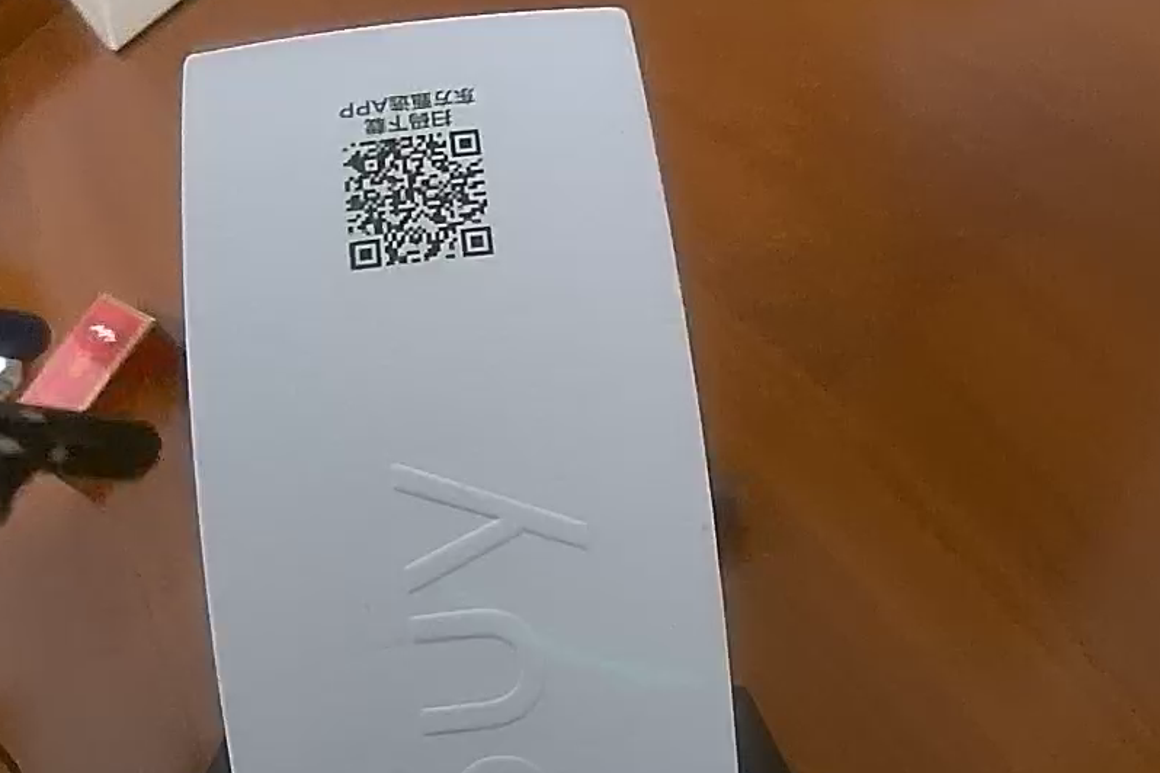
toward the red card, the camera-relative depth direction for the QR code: farther
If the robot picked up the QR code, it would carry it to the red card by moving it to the left in the frame.
